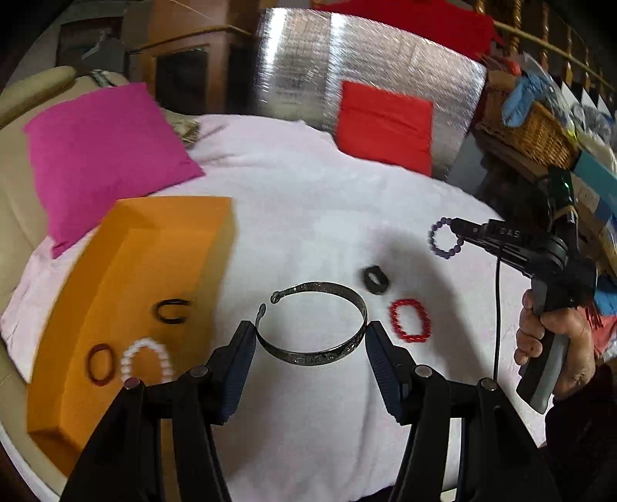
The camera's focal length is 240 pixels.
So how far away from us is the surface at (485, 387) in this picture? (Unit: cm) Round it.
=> Its depth is about 6 centimeters.
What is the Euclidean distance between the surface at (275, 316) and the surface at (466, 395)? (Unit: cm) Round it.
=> About 21 centimeters apart.
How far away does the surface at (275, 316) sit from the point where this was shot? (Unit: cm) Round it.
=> It's 25 centimeters away.
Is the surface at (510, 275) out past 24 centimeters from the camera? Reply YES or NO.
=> YES
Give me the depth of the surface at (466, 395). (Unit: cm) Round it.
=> Roughly 6 centimeters from the viewpoint.
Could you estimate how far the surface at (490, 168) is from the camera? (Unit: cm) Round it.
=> Somewhere near 87 centimeters.
